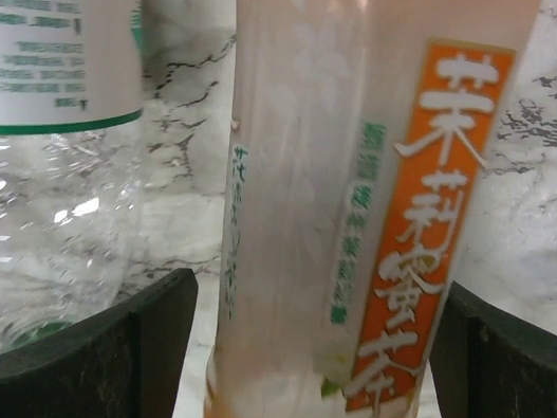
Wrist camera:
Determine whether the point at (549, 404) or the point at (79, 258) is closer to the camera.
the point at (549, 404)

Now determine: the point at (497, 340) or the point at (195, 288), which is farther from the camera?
the point at (195, 288)

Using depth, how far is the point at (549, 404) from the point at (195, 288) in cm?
11.5 cm

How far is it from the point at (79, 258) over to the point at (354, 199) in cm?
14.3 cm

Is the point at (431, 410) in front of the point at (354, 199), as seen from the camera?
no

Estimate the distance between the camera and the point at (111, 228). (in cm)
18.0 cm

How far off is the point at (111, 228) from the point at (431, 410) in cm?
14.4 cm

